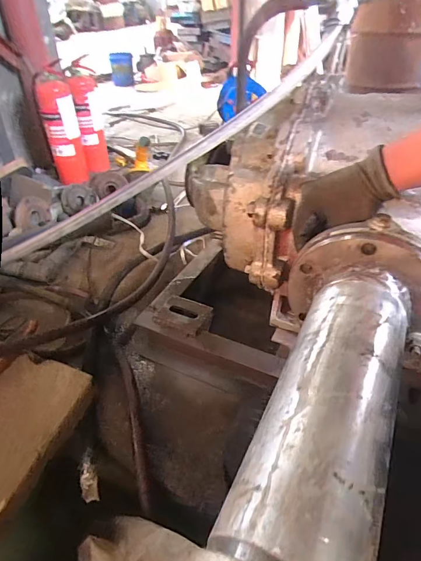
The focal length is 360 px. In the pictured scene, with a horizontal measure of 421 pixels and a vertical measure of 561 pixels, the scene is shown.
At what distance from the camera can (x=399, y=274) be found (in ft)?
1.44

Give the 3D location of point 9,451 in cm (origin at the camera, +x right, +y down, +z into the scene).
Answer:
(-37.0, 31.5, 67.0)

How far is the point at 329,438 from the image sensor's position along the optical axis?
0.28m

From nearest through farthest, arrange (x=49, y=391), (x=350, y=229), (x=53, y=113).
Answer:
1. (x=350, y=229)
2. (x=49, y=391)
3. (x=53, y=113)

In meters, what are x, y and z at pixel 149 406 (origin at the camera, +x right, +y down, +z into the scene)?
(-0.137, 0.285, 0.821)

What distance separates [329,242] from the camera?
0.46m

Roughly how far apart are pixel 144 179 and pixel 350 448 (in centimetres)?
42.9

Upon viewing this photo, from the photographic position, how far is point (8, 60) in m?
1.49

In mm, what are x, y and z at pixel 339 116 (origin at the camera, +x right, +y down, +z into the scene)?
(214, -273, 606)

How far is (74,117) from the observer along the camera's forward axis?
1.46 m

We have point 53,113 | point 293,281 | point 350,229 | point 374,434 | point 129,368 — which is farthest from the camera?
point 53,113

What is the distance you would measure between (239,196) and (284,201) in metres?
0.09

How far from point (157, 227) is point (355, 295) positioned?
1075mm

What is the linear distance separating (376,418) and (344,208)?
0.904ft

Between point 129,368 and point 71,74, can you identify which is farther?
point 71,74

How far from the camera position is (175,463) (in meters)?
0.73

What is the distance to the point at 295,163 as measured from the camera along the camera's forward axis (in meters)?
0.58

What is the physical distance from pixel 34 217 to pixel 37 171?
0.52 metres

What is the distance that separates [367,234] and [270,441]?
0.28m

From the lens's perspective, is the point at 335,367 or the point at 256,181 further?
the point at 256,181

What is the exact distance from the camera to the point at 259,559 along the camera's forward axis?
22.6 cm

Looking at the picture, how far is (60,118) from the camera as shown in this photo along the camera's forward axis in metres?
1.41

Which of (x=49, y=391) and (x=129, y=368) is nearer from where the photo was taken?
(x=49, y=391)
